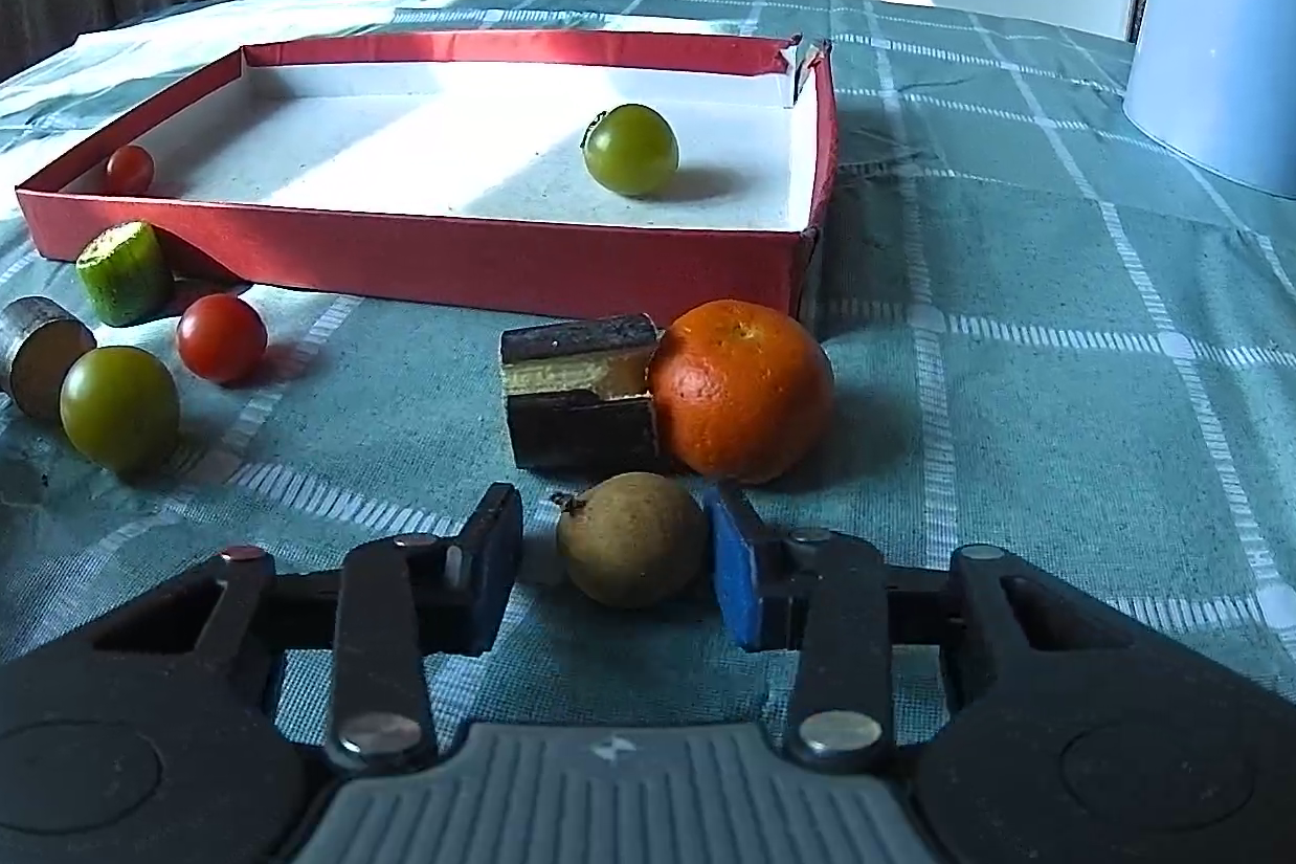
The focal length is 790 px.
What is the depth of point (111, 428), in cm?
17.0
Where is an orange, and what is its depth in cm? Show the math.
Location: (738, 380)
Edges: (652, 363), (827, 422)
Size in the image = sqrt((827 - 652)^2 + (422 - 363)^2) = 185 px
True size ≈ 4.2 cm
Distance from the camera = focal length * true size / size in the image = 790 * 4.2 / 185 = 17.9 cm
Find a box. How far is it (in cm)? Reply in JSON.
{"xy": [419, 163], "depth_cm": 33.0}
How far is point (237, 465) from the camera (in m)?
0.19
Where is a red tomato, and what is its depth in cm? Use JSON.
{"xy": [221, 333], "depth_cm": 20.8}
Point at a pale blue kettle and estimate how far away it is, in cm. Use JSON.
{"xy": [1245, 40], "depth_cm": 30.5}
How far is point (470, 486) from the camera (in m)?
0.18
